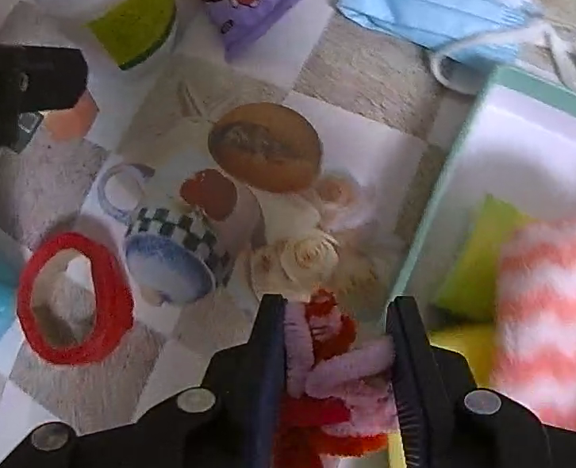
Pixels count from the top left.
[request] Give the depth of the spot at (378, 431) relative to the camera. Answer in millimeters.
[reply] 112 millimeters.
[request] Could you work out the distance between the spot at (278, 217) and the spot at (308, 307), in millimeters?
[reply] 83 millimeters.
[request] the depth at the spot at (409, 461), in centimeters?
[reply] 8.5 centimeters.
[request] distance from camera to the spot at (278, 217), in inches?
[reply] 8.0 inches.
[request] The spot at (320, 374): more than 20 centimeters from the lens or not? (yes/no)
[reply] No.
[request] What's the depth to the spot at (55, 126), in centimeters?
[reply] 22.7 centimeters.
